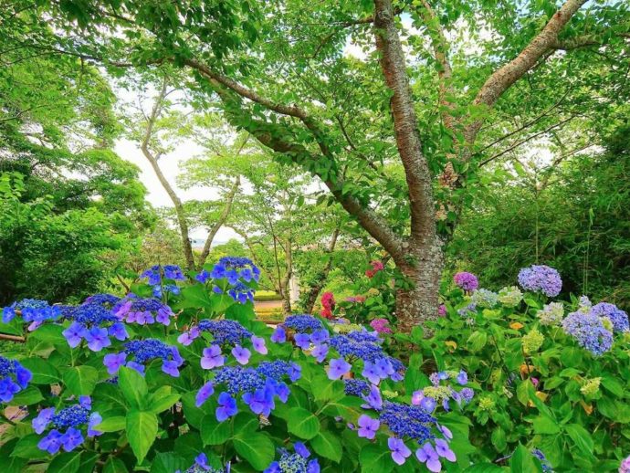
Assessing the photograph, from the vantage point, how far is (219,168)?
9.84 metres

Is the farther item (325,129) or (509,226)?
(509,226)

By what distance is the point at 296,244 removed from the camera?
28.8 ft

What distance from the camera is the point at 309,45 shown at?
9.38ft

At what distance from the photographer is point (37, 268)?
20.4 feet

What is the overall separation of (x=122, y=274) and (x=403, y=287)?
6198mm

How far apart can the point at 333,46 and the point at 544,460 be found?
114 inches

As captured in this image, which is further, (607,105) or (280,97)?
(607,105)

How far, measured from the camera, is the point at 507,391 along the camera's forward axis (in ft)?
4.32

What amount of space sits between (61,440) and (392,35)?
2.26 meters

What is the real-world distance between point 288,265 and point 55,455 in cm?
803

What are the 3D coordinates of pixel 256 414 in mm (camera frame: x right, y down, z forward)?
(-116, 351, 744)

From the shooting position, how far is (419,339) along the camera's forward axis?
1.54 m

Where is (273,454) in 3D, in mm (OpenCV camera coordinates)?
(-73, 384, 665)

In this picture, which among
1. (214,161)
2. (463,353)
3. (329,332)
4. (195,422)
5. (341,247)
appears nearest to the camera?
(195,422)

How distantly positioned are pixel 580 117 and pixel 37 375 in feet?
19.0

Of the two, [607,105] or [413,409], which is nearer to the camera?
[413,409]

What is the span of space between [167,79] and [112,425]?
33.1 ft

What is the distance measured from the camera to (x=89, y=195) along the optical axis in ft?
31.5

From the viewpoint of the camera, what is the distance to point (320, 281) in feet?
26.0

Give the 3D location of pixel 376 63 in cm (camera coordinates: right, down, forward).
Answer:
(43, -120, 262)

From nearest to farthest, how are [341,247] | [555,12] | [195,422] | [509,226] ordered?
[195,422] < [555,12] < [509,226] < [341,247]

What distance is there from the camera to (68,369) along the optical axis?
0.77 meters
